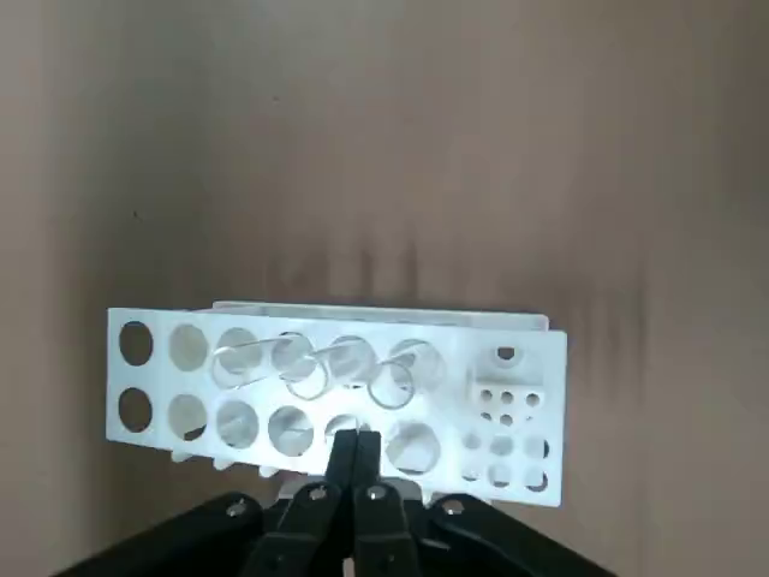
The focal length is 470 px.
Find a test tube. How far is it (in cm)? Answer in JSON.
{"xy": [412, 367], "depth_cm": 19.4}
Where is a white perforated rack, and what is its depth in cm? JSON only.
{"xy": [476, 429], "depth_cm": 18.8}
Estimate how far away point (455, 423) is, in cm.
19.0
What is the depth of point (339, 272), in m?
0.304
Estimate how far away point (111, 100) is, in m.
0.355
